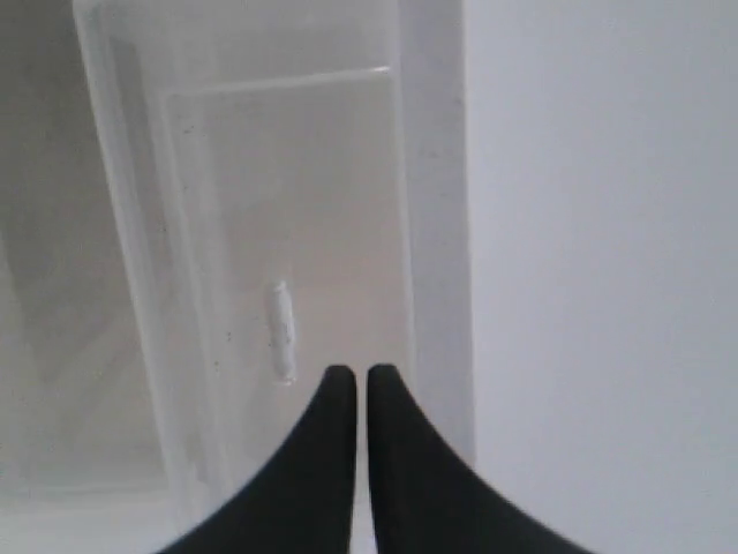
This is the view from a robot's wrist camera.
Operator: What distance separates pixel (93, 110) from the camera? Give it in cm.
Robot: 15.6cm
Operator: Distance of pixel (702, 214) relative to pixel (518, 89)? Give it in cm.
Robot: 6.8cm
Operator: How far is pixel (518, 89) from me, looking through this camera? Give it in cm.
Robot: 15.6cm
